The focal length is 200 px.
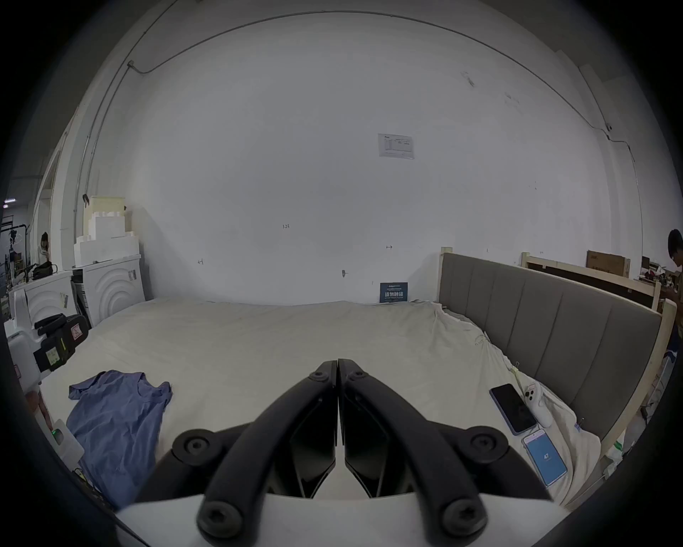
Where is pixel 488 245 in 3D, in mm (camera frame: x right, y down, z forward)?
(1036, -201, 1178)

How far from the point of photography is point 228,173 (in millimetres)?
1074

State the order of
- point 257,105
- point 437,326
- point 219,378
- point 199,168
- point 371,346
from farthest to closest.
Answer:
point 199,168
point 257,105
point 437,326
point 371,346
point 219,378

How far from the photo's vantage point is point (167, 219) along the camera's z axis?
111.1 cm

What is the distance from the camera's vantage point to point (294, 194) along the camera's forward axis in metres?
1.115

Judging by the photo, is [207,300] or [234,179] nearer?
[234,179]

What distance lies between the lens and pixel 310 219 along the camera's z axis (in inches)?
45.09

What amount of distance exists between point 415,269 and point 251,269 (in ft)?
3.362

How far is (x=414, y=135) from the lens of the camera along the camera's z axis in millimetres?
1043

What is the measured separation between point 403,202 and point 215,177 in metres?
1.234

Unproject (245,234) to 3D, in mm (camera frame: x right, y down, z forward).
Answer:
(-602, -244, 1152)

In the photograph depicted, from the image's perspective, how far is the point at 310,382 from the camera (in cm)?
8.1

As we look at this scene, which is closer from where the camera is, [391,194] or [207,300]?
[391,194]

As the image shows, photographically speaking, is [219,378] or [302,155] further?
[302,155]

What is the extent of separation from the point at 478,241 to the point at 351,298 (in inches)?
37.91

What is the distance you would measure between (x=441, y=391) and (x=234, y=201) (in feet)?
4.558

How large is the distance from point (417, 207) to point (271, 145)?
98.6 cm

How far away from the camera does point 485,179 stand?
1.089 meters

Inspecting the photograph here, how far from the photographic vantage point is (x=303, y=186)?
43.54 inches

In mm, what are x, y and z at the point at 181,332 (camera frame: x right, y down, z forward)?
(-713, 260, 687)

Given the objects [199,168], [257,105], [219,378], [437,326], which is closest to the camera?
[219,378]

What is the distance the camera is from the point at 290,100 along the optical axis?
0.982m

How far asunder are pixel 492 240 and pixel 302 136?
1.451 metres
